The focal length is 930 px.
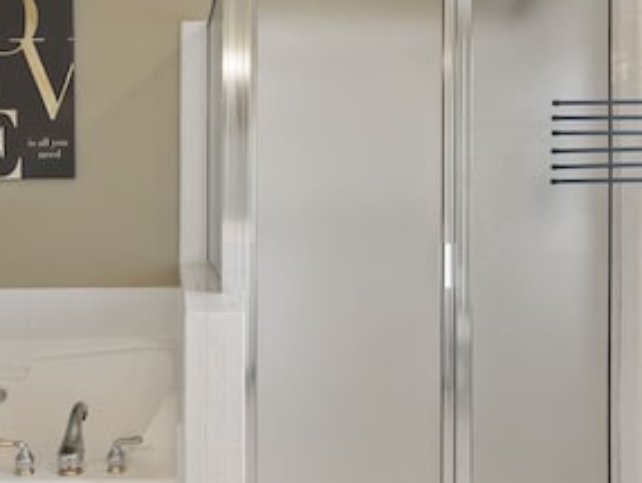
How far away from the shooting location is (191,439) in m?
2.24

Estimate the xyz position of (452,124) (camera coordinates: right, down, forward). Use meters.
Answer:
(0.37, -0.34, 2.72)

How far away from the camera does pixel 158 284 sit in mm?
3681

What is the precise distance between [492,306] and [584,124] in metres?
0.60

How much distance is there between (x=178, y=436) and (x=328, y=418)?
51 centimetres

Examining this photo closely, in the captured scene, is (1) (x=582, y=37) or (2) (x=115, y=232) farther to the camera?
(2) (x=115, y=232)

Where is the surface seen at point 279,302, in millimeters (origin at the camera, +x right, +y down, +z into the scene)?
(-123, 172, 2680)

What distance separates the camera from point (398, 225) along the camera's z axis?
2724mm

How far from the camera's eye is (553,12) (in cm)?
276

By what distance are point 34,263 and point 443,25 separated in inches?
73.3

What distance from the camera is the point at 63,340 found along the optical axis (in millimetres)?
3555

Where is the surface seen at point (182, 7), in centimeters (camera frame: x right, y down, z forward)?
(-55, -93, 361)

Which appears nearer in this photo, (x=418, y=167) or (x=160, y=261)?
(x=418, y=167)

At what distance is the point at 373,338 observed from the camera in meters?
2.73

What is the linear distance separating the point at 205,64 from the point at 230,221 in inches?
48.1

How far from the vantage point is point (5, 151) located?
3521 mm

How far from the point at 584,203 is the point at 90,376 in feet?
5.91

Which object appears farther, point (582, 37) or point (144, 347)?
point (144, 347)

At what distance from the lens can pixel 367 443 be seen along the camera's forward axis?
2.74 m

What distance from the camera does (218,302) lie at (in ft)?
7.61

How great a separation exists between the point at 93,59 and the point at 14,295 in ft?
3.25
